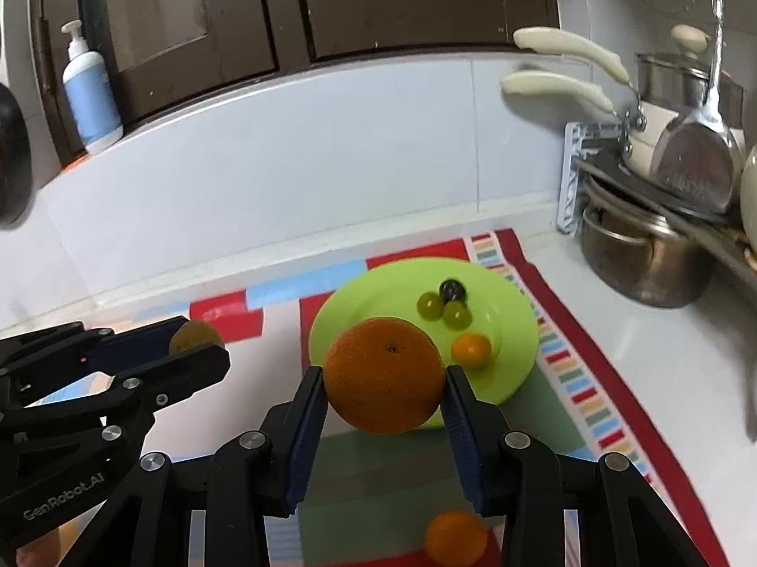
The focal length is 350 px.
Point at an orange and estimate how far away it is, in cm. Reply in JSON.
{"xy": [383, 370], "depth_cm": 10.5}
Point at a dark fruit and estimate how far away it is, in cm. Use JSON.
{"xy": [451, 289], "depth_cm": 35.1}
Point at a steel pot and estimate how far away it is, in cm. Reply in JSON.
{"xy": [630, 246], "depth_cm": 30.5}
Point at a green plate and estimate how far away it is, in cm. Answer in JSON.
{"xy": [392, 289], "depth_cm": 39.3}
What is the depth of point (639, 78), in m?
0.255
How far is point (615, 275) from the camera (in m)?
0.339
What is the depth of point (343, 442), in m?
0.261
